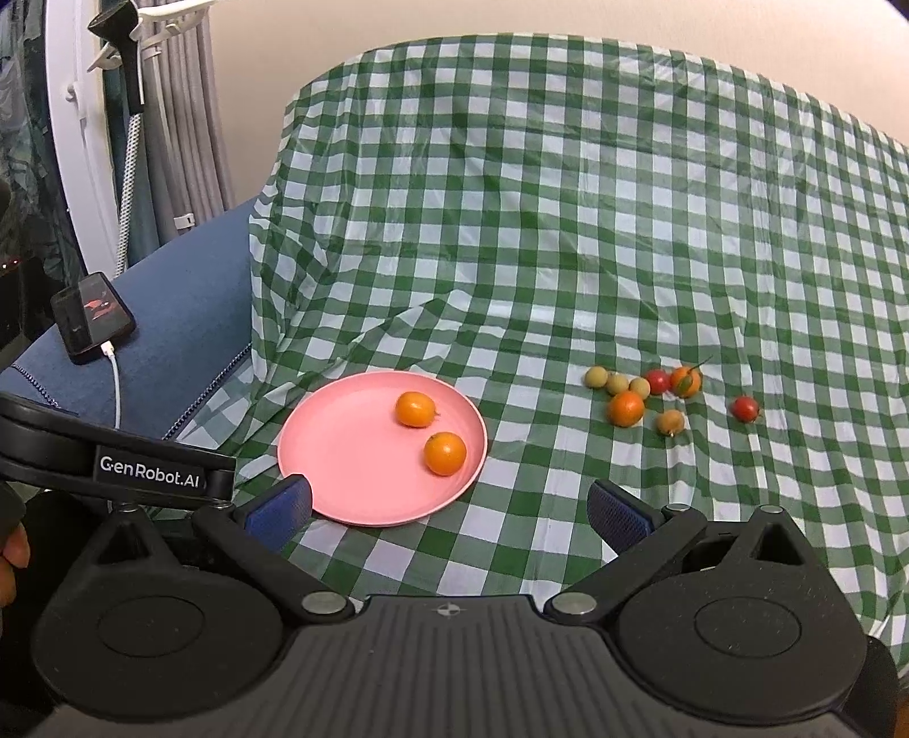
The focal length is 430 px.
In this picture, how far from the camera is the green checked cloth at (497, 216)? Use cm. around 61.3 cm
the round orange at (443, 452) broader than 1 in yep
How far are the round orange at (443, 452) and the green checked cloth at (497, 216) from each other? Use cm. around 40.3 cm
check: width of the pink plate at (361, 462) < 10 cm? nope
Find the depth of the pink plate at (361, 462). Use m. around 0.394 m
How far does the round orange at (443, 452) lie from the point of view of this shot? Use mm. around 370 mm
